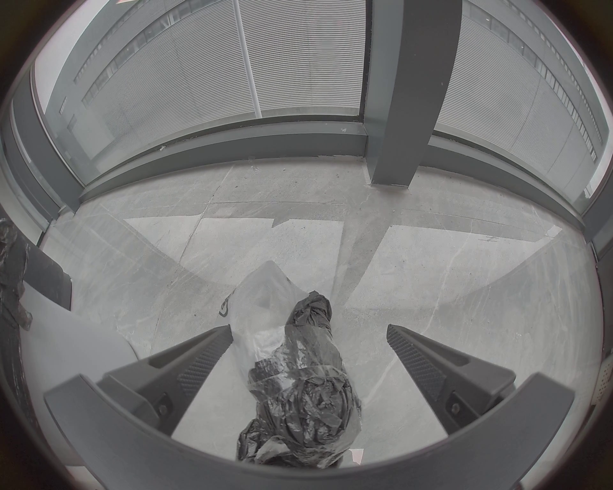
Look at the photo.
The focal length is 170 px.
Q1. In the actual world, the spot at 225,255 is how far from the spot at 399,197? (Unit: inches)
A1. Approx. 10 inches.

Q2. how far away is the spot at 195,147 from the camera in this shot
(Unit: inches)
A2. Approx. 11 inches.

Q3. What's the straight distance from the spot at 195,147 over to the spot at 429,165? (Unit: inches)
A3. Approx. 19 inches.

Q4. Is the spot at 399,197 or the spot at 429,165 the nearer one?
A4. The spot at 399,197.

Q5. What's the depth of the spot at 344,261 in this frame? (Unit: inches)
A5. Approx. 7 inches.

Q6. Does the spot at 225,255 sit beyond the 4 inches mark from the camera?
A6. Yes.

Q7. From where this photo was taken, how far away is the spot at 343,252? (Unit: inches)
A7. Approx. 7 inches.

